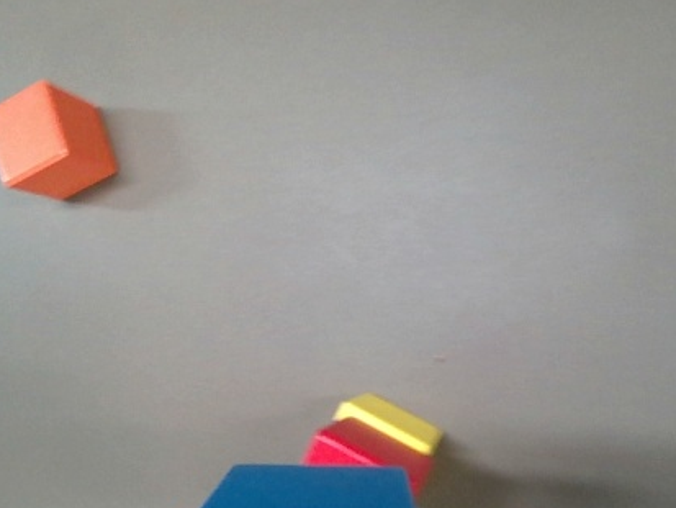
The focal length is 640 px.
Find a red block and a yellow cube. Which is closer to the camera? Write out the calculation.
Red block: pixel (344, 441), depth ≈ 28.4 cm
Yellow cube: pixel (370, 408), depth ≈ 34.2 cm
Comparison: 28.4 < 34.2
Answer: red block
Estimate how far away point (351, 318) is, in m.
0.379
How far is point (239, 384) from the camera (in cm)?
40.0
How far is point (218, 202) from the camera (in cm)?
40.0
